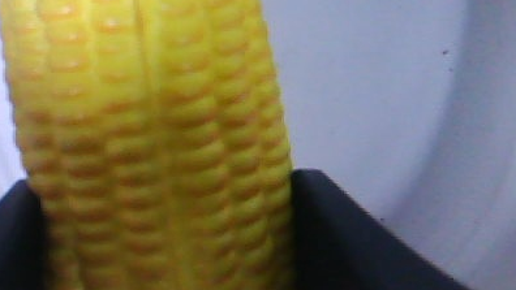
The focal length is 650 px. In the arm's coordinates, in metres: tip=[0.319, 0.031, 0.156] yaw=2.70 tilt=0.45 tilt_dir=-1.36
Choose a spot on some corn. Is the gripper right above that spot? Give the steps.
Corn: pixel (140, 70)
Going straight down, the gripper lands at: (166, 216)
Gap right in the image ≈ 0.002 m
Gap up in the image ≈ 0.029 m
Image right, in the arm's axes = (cos(yaw), sin(yaw)) = (cos(2.70), sin(2.70)) = (-0.904, 0.427)
Image up, in the arm's axes = (-sin(yaw), cos(yaw)) = (-0.427, -0.904)
Move = gap right * image right + gap up * image up = 0.002 * (-0.904, 0.427) + 0.029 * (-0.427, -0.904) = (-0.014, -0.025) m
New position = tip + move = (0.319, 0.031) + (-0.014, -0.025) = (0.305, 0.006) m
Length of the move = sqrt((-0.014)^2 + (-0.025)^2) = 0.029 m
Lined up (within 0.02 m)? 0.029 >= 0.02, so no
